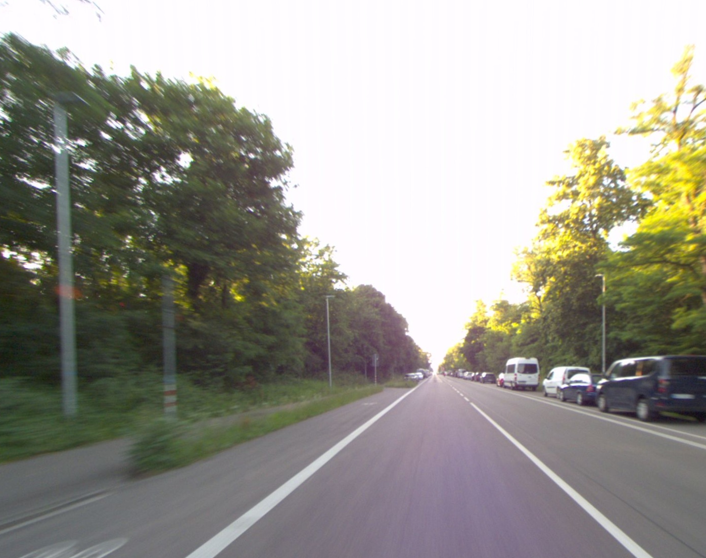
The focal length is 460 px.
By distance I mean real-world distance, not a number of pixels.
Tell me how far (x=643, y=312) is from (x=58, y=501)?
28.8 metres

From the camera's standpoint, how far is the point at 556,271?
35.3m

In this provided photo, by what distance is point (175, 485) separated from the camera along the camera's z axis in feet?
24.6

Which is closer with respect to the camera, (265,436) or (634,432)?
(634,432)

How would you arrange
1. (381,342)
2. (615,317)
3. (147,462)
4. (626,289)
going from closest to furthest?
1. (147,462)
2. (626,289)
3. (615,317)
4. (381,342)

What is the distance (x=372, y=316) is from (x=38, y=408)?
5304cm

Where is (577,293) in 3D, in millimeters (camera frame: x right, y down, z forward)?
(17702, 972, 34255)

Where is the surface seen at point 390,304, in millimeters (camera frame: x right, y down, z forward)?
(6003, 3922, 69771)

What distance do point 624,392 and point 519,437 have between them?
5872 millimetres

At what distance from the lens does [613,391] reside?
14114mm

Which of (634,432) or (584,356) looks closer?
(634,432)

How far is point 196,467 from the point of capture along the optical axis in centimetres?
894

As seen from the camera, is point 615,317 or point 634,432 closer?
point 634,432

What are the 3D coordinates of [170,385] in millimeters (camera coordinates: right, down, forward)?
(-6509, 3999, 17819)

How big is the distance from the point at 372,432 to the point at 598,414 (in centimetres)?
900

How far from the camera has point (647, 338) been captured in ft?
87.3

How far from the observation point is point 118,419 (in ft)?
46.3

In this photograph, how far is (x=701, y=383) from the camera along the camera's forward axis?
10.9 m

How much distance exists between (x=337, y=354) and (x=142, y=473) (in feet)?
143

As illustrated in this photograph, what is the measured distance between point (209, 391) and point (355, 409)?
6233mm

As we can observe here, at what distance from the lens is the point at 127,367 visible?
18.5m

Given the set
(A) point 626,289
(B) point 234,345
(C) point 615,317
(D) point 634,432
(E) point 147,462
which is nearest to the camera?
(E) point 147,462

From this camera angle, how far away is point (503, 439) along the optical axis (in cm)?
980
